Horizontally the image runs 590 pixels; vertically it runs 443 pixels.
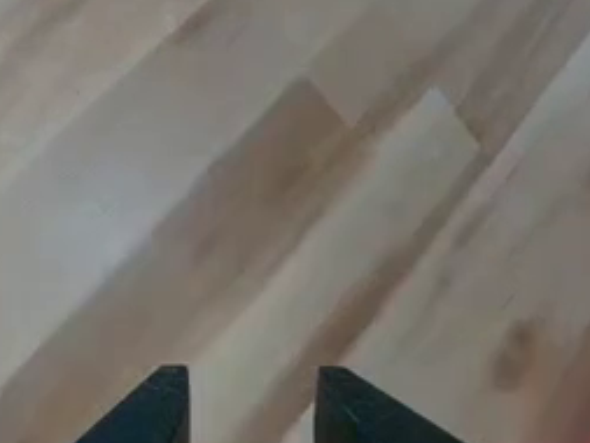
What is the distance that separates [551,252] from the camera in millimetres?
361

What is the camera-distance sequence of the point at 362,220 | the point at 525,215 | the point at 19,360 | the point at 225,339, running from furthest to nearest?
the point at 525,215, the point at 362,220, the point at 225,339, the point at 19,360

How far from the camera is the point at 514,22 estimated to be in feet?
1.215

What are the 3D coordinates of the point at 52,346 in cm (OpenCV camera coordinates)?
(-7.8, 4.0, 23.2)

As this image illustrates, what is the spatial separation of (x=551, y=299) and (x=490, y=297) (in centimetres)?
3.7

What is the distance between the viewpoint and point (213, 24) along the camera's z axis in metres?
0.283

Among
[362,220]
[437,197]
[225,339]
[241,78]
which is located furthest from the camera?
[437,197]

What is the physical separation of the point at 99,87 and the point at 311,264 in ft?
0.334

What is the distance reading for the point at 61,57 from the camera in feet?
0.817

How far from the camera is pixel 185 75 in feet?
0.896

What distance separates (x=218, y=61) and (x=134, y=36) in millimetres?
33

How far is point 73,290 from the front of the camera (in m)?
0.239

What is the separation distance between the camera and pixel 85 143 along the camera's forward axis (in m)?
0.249

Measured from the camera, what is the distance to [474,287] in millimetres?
332

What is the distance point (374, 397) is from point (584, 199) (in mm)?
310

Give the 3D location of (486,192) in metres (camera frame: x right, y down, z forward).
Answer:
(0.082, -0.012, 0.345)

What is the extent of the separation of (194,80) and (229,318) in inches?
3.42

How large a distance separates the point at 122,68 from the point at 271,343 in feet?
0.365

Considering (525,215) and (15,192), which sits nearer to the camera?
(15,192)

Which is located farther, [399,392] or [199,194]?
[399,392]

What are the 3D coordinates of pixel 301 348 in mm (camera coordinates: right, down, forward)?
(2, 47, 282)

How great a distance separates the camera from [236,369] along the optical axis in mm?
266

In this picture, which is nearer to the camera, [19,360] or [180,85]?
[19,360]
